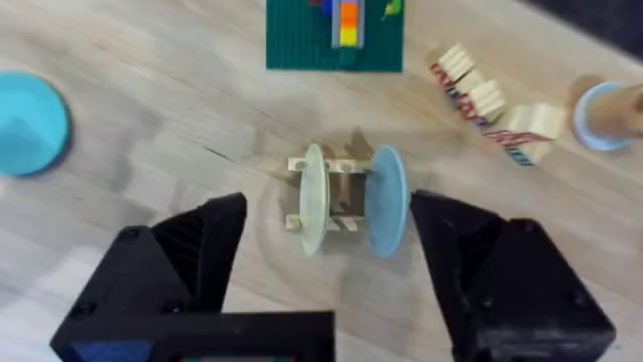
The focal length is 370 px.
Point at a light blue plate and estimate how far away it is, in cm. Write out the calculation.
Location: (34, 124)
Edge pixels: (34, 76), (34, 172)
Size in the image = 172 − 76 = 96 px
True size ≈ 10.7 cm
Distance from the camera = focal length × true size / size in the image = 370 × 10.7 / 96 = 41.2 cm
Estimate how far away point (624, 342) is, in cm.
46.9
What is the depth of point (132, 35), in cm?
42.0
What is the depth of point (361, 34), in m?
0.366
